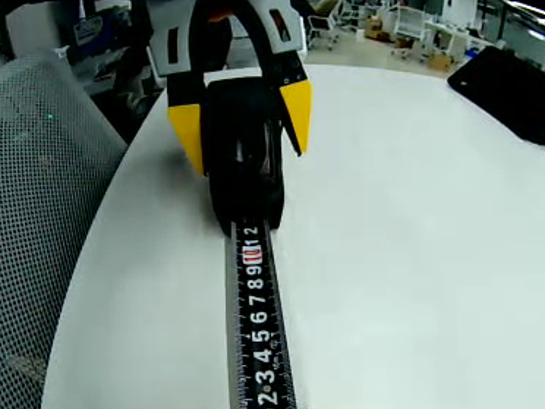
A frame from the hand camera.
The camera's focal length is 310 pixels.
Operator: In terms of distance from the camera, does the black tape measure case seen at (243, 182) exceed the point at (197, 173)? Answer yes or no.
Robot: No
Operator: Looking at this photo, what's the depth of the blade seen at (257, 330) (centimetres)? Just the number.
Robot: 13.3
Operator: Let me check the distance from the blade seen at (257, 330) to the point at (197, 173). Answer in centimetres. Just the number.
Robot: 14.6
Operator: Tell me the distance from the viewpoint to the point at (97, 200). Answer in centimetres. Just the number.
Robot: 26.8
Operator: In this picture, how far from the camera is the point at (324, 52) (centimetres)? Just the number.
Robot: 344.4
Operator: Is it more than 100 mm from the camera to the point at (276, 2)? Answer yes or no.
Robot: Yes
